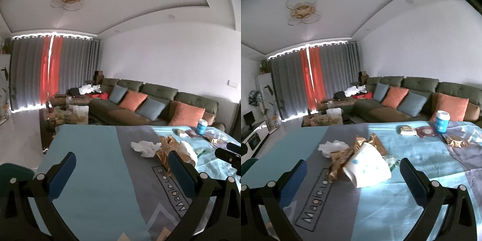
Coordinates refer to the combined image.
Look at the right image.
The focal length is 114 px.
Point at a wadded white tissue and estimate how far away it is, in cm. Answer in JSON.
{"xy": [333, 148], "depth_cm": 30.1}
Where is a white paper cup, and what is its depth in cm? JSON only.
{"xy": [367, 168], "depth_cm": 20.3}
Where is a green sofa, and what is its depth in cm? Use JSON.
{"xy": [430, 106], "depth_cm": 126.1}
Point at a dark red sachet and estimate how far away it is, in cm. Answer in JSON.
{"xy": [427, 132], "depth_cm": 34.2}
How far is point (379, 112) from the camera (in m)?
1.634
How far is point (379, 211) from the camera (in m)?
0.151
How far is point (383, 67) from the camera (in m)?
2.590
